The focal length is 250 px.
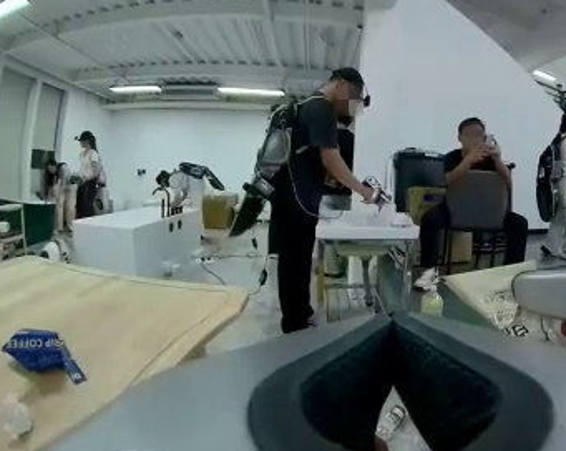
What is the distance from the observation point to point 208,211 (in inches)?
201.57

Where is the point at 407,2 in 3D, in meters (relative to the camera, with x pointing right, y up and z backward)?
(1.310, 2.857, -2.174)

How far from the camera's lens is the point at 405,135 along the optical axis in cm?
229.9

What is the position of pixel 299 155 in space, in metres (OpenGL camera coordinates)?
(0.076, 0.372, -1.328)

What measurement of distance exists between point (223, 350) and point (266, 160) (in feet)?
3.672

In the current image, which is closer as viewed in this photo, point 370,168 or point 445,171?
point 445,171

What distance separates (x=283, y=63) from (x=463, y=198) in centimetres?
366.6

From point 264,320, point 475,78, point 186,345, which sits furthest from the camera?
point 475,78

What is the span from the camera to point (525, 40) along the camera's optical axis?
11.536ft

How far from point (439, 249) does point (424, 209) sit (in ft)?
1.568

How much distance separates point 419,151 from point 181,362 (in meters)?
2.280

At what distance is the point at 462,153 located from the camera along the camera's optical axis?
1.395 m

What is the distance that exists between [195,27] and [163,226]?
250.7 cm

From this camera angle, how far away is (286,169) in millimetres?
1358

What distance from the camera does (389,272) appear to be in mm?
1812

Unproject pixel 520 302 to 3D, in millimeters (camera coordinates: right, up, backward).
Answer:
(133, -53, -102)

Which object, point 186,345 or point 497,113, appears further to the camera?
point 497,113

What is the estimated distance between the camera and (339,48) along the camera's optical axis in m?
2.974

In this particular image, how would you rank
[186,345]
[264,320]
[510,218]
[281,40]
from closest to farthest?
[186,345], [510,218], [264,320], [281,40]

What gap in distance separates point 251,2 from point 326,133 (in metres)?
2.188

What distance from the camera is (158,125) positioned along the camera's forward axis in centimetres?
494.0

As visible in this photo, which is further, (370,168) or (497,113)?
(497,113)

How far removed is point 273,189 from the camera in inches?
53.25
